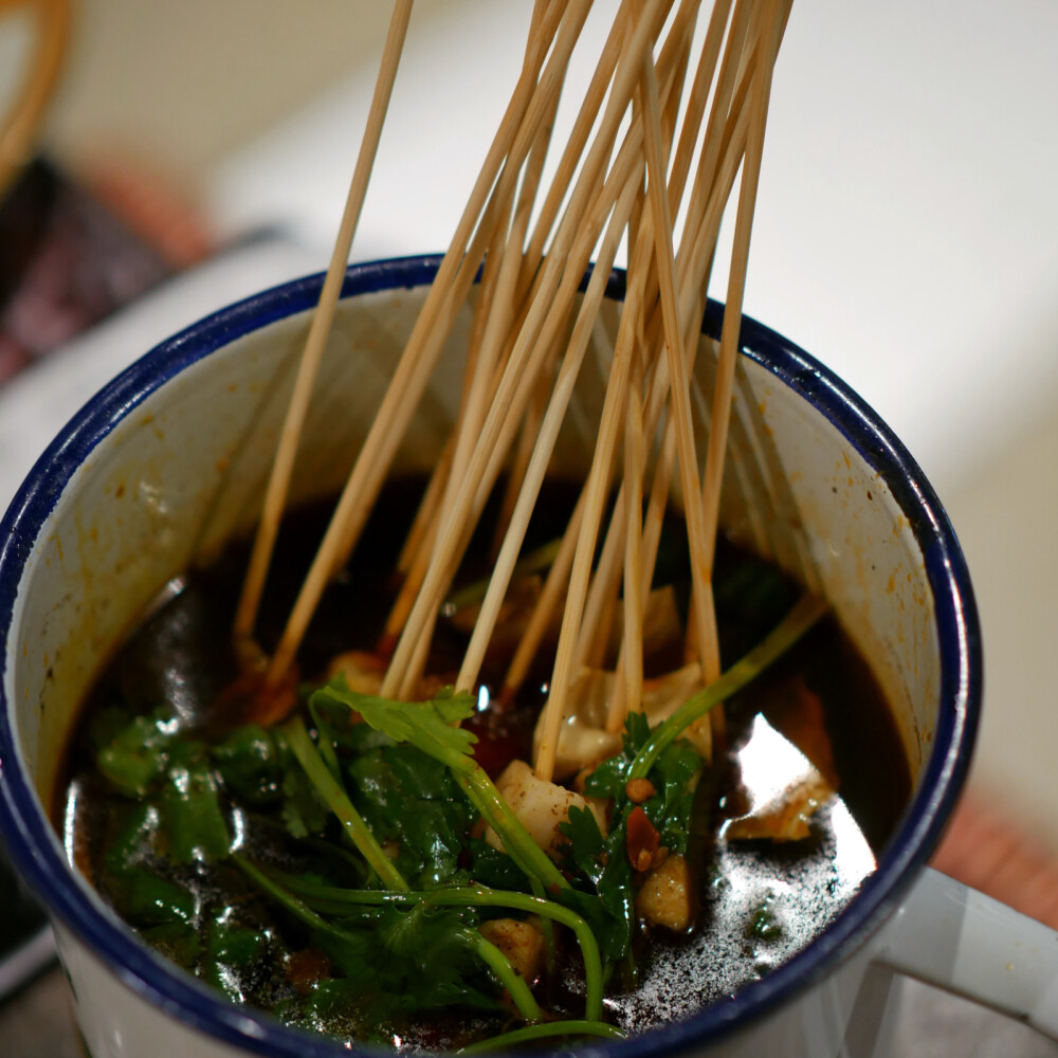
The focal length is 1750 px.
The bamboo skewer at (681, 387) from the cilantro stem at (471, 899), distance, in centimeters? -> 8.1
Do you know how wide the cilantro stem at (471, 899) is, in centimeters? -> 0.3
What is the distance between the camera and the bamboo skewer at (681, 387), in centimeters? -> 25.6
